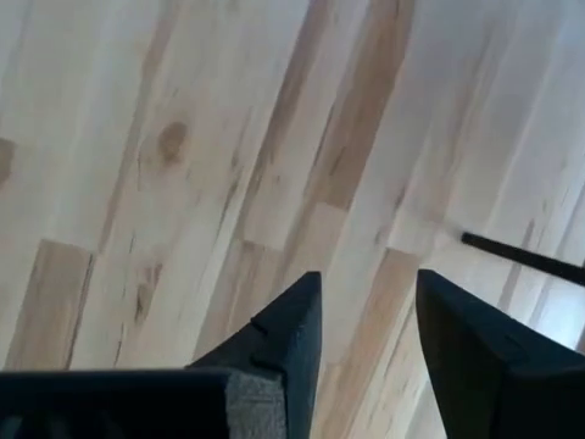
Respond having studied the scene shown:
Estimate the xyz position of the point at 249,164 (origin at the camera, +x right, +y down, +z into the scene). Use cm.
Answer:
(-3.4, -4.5, 32.5)

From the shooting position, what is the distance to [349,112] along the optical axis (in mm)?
328

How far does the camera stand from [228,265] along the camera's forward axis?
336mm

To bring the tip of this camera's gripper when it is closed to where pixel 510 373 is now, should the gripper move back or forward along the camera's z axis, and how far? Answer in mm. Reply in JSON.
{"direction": "back", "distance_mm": 51}

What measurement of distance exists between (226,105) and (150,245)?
12.6 cm

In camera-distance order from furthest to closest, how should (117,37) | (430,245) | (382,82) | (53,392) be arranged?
(430,245) > (382,82) > (117,37) > (53,392)

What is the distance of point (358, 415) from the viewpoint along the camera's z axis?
37.4 cm

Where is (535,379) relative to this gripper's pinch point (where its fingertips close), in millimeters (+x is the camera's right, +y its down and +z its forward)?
(12, 4, -56)

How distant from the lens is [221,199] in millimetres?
327

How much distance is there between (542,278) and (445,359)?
1.223 feet

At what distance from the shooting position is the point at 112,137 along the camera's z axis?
12.20 inches

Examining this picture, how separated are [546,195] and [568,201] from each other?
28 millimetres

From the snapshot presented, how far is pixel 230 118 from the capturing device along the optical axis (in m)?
0.32

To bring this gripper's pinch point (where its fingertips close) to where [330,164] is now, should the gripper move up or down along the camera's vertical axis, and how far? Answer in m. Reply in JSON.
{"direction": "up", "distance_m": 0.066}

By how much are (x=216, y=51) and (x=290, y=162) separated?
0.10 meters

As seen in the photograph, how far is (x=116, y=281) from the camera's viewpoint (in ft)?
1.07

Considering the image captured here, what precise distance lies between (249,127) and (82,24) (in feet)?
0.44

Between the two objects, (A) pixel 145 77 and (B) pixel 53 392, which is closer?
(B) pixel 53 392

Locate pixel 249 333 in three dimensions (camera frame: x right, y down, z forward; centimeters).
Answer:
(-0.7, 2.0, 7.0)

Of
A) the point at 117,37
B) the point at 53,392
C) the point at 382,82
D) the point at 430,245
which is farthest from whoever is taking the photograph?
the point at 430,245

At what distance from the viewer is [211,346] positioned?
1.134 feet

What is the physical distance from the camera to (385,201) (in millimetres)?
344

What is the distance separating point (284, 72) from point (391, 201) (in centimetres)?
14.1

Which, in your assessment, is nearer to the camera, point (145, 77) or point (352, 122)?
point (145, 77)

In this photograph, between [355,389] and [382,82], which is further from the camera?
[355,389]

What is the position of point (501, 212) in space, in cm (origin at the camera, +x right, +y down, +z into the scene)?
(20.1, -0.6, 36.0)

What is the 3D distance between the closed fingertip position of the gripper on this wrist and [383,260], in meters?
0.25
